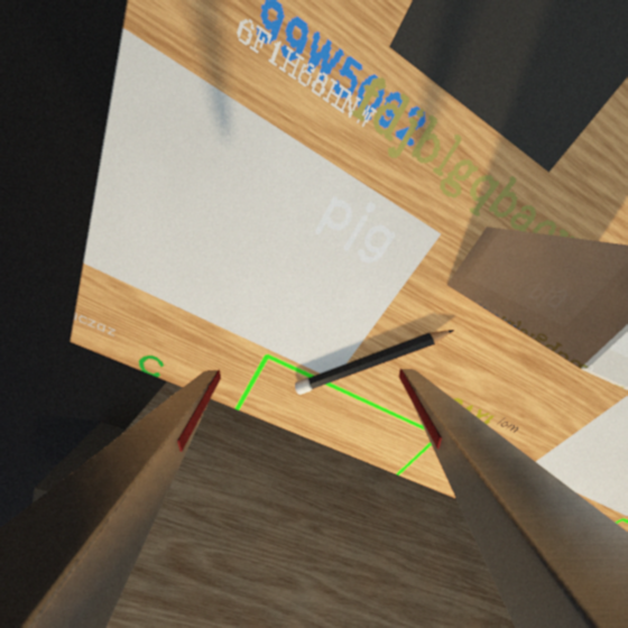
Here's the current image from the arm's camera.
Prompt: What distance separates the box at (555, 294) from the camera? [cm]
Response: About 8.9 centimeters from the camera.

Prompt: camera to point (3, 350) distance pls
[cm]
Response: Looks like 102.0 centimeters.

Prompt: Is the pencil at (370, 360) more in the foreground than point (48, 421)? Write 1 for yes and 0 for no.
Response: 1

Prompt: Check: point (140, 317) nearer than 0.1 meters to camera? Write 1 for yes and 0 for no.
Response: 0

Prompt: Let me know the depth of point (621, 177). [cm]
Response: 12.8 centimeters.

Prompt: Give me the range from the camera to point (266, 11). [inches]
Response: About 4.2 inches.

